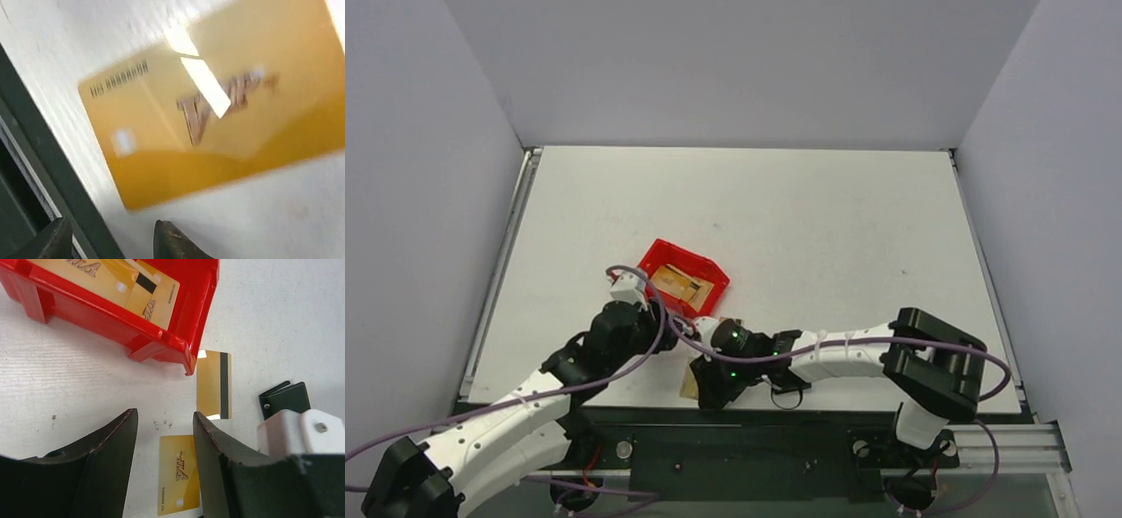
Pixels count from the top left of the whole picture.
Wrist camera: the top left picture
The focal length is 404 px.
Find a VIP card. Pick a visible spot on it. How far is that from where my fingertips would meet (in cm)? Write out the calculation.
Where the fingertips would meet: pixel (112, 229), depth ≈ 14.9 cm
VIP card: pixel (224, 130), depth ≈ 13.1 cm
Forward = object depth − fingertip depth = 13.1 − 14.9 = -1.8 cm
Right of the fingertips ≈ 3.7 cm
Down from the fingertips ≈ -3.5 cm
Total distance = √(forward² + right² + down²) = √((-1.8)² + 3.7² + (-3.5)²) = 5.4 cm
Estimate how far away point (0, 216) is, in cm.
18.9
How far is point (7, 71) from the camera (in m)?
0.168
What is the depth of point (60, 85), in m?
0.156
